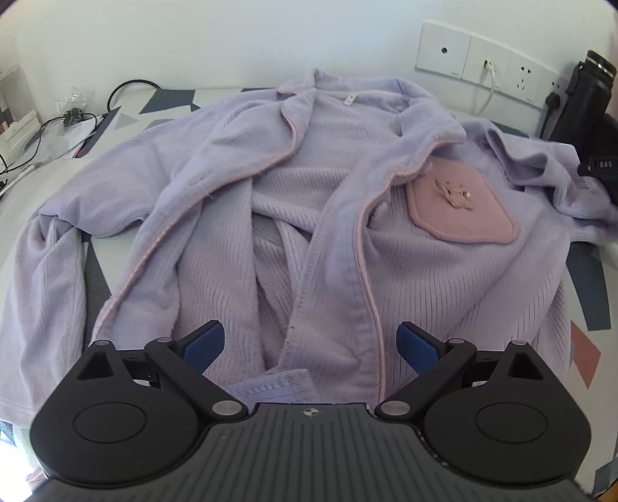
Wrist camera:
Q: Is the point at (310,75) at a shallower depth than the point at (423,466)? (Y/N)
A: N
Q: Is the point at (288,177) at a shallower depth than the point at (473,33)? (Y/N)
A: Y
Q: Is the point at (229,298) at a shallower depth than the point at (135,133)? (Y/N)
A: Y
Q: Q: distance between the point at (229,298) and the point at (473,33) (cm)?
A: about 52.1 cm
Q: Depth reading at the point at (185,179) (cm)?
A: about 21.8 cm
